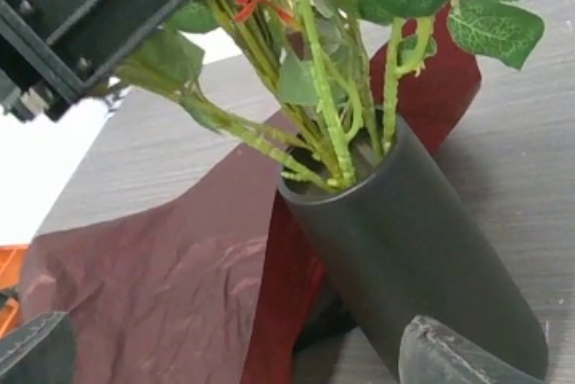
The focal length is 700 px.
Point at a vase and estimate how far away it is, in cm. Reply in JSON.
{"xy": [407, 254], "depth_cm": 34.9}
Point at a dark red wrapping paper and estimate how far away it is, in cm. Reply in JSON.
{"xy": [185, 306], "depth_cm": 68.9}
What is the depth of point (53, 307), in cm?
68.7
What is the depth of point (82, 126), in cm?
118.3
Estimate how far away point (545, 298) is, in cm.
47.9
